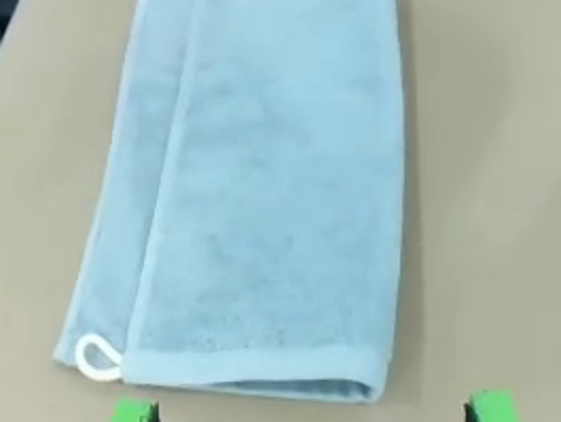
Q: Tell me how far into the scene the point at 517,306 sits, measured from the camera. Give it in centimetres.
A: Maybe 41.2 centimetres.
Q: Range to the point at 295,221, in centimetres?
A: It's 44.7 centimetres away.
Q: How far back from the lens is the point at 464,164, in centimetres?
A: About 46.2 centimetres.
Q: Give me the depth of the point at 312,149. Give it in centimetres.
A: It's 47.2 centimetres away.
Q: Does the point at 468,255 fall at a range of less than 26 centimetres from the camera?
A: no
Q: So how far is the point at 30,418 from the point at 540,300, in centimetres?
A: I get 29.2 centimetres.
